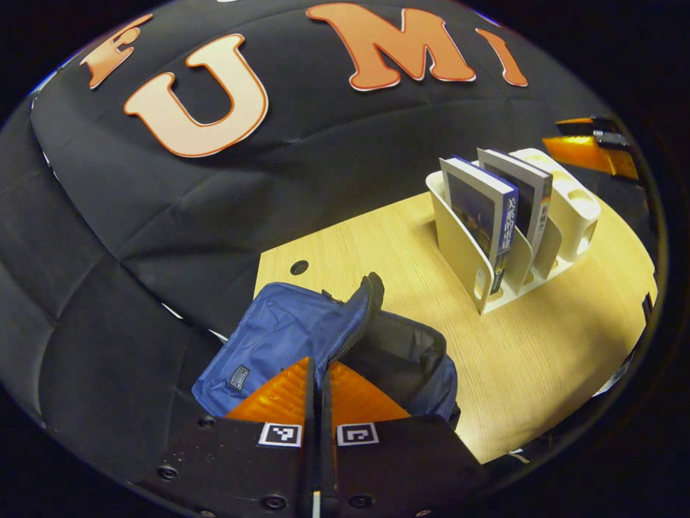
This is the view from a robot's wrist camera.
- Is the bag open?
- Yes, the bag is open.
- Tell me by how much the spot at (133, 296) is farther from the camera than the white slotted bookshelf at (465, 250). [inches] Reply in plain English.
- 4.1in, approximately.
- For this photo, is the spot at (116, 287) or the spot at (390, 419) closer to the camera? Reply in plain English.
- the spot at (390, 419)
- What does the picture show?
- A fisheye view from a gripper with orange fingers shows a blue bag and a white book holder on a wooden table, with large letters on a black backdrop.
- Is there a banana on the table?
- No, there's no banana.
- If you measured from the camera, would the spot at (219, 301) or the blue schoolbag at (282, 338) be closer? Reply in plain English.
- I'd say the blue schoolbag at (282, 338).
- what is distance of the spot at (477, 140) to the camera
[inches] Reply in plain English.
- Approximately 21.4in.
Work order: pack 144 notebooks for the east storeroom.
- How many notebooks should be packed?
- The work order says to pack 144 notebooks.
